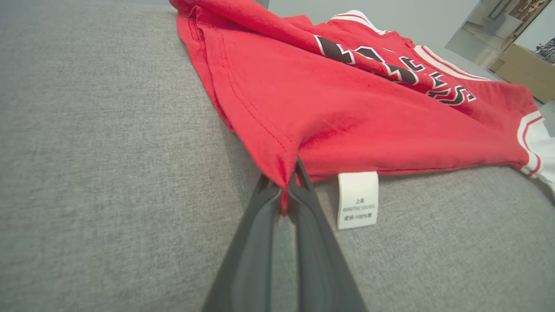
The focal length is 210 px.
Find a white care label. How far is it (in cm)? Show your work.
Pixel: (357, 215)
Opposite edges: (357, 173), (357, 226)
Span in pixels = 226 − 173 = 53 px
Actual span ≈ 3.0 cm
Distance from the camera = focal length × actual span / span in pixels = 210 × 3.0 / 53 = 11.9 cm
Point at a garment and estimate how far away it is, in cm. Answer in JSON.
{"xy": [336, 94], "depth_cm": 18.1}
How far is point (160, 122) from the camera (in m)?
0.129
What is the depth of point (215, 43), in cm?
19.1
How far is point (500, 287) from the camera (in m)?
0.124
